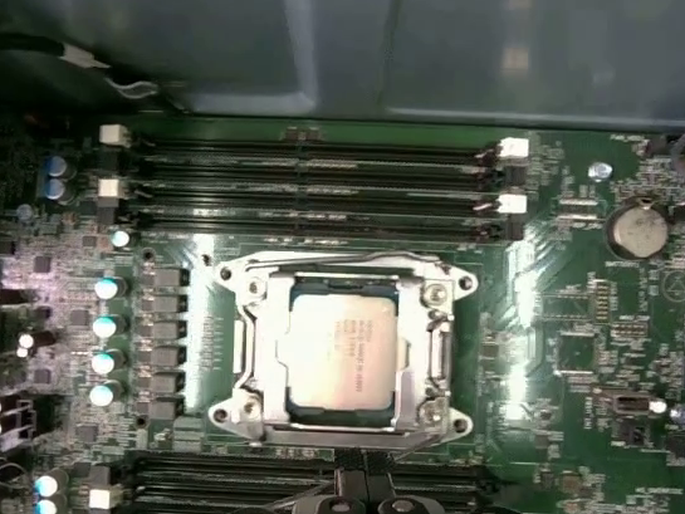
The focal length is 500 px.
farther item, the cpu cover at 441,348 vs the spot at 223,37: The cpu cover at 441,348.
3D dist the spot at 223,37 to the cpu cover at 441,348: 5.1 in.
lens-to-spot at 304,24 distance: 5.3 in.
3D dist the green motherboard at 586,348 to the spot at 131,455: 7.2 in.
